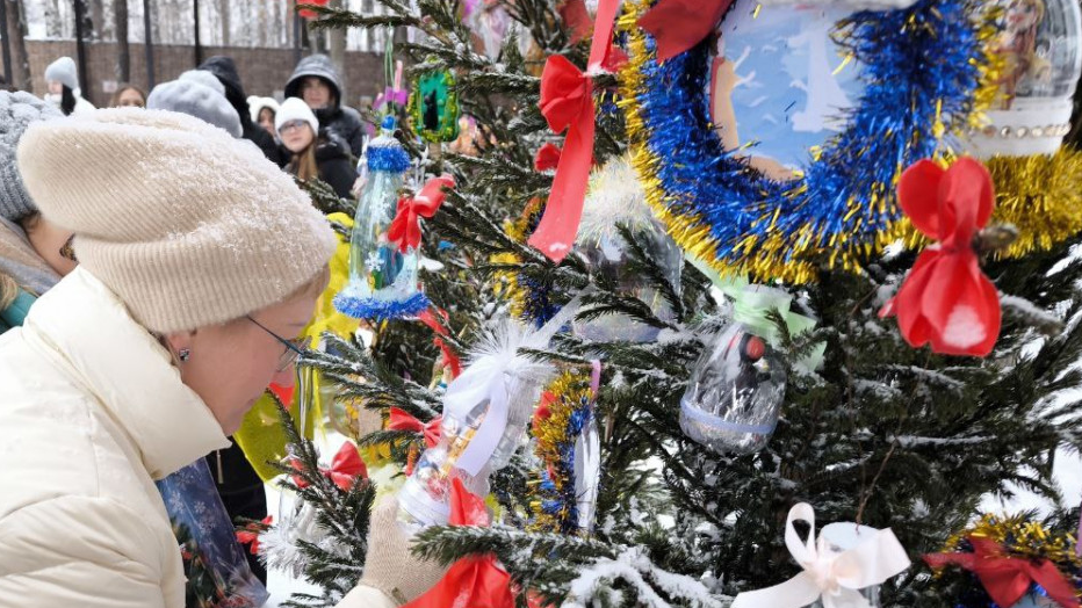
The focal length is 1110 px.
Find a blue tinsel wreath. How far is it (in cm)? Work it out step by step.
Pixel: (846, 166)
Edges: (651, 202), (986, 69)
Size in the image = sqrt((986 - 651)^2 + (202 - 69)^2) = 360 px
True size ≈ 23.6 cm
Depth = focal length * true size / size in the image = 1110 * 23.6 / 360 = 72.8 cm
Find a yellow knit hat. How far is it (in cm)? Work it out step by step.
Pixel: (175, 215)
Edges: (19, 145), (317, 274)
Size in the image = sqrt((317 - 19)^2 + (274 - 145)^2) = 325 px
True size ≈ 29.5 cm
Depth = focal length * true size / size in the image = 1110 * 29.5 / 325 = 100.8 cm
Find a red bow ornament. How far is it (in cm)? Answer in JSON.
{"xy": [578, 131], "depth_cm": 91.2}
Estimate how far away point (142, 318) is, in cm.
102.4
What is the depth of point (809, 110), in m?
0.721
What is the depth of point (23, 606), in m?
0.879
